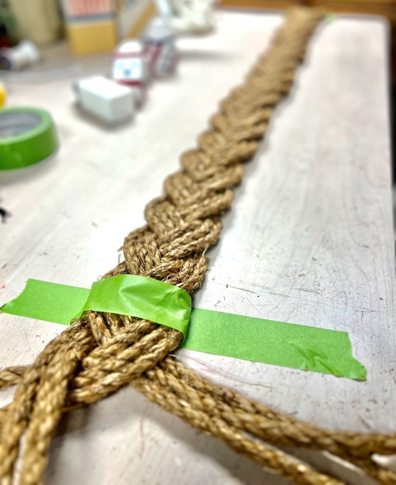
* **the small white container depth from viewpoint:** 71 centimeters
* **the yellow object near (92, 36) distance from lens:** 89 centimeters
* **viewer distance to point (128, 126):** 73 centimeters
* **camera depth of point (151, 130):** 73 centimeters
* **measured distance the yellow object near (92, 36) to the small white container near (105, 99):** 23 centimeters
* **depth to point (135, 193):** 63 centimeters
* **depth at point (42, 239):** 58 centimeters
